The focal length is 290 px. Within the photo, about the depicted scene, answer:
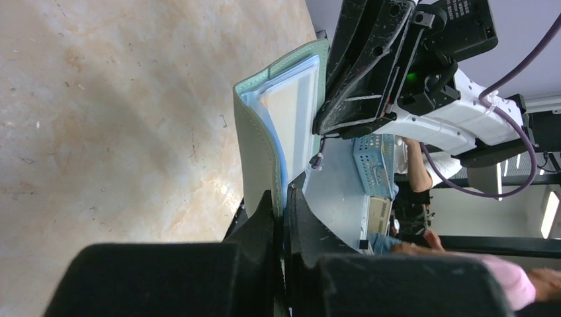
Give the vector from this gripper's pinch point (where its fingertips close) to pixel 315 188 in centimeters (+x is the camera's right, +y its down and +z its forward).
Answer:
(5.8, 3.9, 40.3)

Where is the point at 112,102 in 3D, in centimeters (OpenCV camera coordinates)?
(-12.7, -4.1, 20.8)

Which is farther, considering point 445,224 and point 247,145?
point 445,224

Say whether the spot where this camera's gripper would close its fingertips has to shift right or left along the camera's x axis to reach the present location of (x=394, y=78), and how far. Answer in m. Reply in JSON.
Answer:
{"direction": "right", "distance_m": 0.099}

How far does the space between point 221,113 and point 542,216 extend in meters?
5.014

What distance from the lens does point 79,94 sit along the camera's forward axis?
0.188m

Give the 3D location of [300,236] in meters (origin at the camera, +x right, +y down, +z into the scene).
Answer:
(0.005, 0.024, 0.089)

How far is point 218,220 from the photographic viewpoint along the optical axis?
0.997 feet

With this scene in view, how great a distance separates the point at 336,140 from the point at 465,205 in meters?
5.146

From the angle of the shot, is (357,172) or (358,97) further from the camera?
(357,172)

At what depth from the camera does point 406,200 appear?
5.642 metres

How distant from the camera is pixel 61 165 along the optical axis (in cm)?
17.6

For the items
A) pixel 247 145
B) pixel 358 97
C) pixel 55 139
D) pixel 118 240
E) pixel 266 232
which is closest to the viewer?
pixel 266 232

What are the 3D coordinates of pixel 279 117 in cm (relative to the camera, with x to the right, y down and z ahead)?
(-0.3, -2.4, 17.0)

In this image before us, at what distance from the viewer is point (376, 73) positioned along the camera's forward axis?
0.252 meters

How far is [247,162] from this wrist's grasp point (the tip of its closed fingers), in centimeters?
2.6

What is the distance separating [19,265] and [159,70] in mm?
169

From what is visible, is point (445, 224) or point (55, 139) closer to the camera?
point (55, 139)

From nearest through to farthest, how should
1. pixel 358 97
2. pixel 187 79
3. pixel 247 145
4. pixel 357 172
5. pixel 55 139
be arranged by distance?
pixel 247 145
pixel 55 139
pixel 358 97
pixel 187 79
pixel 357 172

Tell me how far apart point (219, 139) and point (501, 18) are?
64.3cm

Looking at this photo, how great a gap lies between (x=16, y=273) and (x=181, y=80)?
186 millimetres

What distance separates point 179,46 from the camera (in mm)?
272

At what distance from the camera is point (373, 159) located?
2.692ft

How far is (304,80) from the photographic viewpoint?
0.184m

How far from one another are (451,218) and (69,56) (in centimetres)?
575.5

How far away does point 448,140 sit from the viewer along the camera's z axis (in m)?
0.481

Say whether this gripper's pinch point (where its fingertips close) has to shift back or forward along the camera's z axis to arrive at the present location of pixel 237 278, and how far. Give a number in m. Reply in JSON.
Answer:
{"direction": "back", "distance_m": 0.112}
